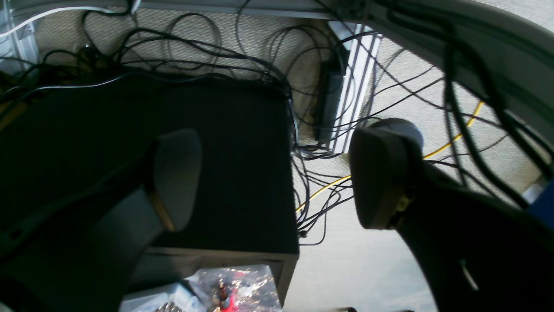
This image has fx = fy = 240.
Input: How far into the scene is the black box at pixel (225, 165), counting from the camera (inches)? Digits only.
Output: 13.9
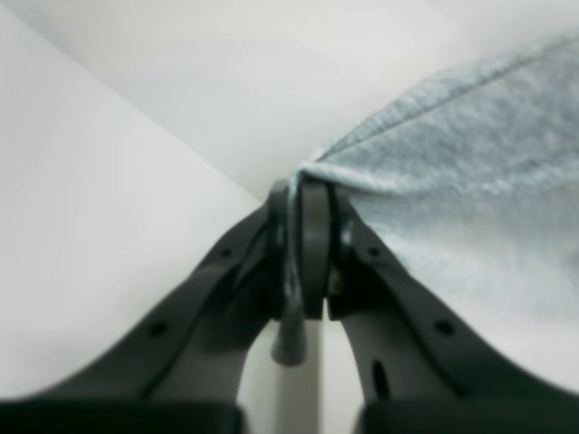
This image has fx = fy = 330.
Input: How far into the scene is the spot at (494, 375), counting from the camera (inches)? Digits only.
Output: 2.0
